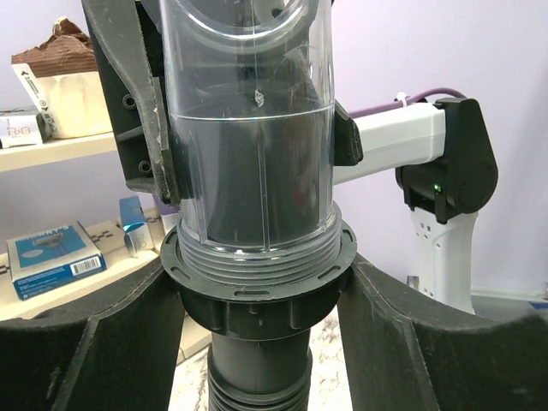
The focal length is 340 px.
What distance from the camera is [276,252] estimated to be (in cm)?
9.8

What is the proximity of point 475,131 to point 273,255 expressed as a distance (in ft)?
1.024

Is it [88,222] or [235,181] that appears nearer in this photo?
[235,181]

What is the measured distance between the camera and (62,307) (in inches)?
3.20

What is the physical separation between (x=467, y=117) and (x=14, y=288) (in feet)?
2.077

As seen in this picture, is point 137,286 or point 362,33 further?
point 362,33

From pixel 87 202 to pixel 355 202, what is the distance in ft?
2.049

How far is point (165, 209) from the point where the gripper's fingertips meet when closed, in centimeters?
51.3

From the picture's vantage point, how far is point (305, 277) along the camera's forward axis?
10.1cm

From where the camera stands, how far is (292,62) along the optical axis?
0.285 ft

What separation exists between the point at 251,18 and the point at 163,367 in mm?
109

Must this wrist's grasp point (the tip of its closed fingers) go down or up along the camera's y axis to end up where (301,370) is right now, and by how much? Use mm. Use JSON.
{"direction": "down", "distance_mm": 46}

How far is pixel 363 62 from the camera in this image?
2.256 ft

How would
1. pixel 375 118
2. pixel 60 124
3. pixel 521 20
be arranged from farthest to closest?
pixel 521 20
pixel 60 124
pixel 375 118

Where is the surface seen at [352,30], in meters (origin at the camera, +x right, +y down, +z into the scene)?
(0.153, -0.361, 0.670)

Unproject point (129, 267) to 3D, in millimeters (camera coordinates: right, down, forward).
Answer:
(-232, 92, 527)

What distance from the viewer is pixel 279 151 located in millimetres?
91

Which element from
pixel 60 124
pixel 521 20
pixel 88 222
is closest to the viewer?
pixel 60 124

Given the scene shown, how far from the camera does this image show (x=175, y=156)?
10.0cm

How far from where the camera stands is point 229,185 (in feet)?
0.305

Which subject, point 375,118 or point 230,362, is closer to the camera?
point 230,362

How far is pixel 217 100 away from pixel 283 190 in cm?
3.0

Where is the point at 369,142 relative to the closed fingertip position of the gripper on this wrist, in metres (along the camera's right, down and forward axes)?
(0.094, -0.082, 0.166)

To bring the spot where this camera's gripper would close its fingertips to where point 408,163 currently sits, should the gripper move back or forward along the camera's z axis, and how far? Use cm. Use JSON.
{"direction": "forward", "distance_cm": 18.4}

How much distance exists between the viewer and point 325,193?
4.23 inches

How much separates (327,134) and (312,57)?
0.022 metres

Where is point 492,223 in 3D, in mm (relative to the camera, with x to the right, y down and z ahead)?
(466, 29, 714)
